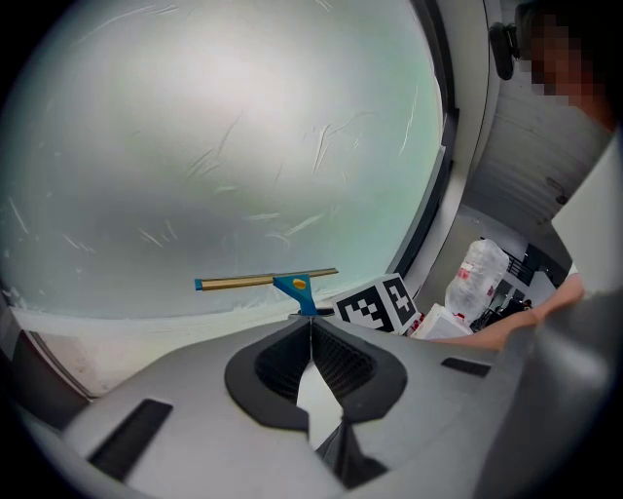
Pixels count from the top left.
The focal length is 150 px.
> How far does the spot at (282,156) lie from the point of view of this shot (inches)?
7.2 in
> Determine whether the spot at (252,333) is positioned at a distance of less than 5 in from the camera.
yes
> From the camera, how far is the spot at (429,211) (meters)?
0.971 m
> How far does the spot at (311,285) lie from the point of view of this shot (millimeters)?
401 mm
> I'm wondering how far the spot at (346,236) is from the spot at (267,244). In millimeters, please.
236 mm
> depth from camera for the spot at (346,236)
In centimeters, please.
39.9 cm
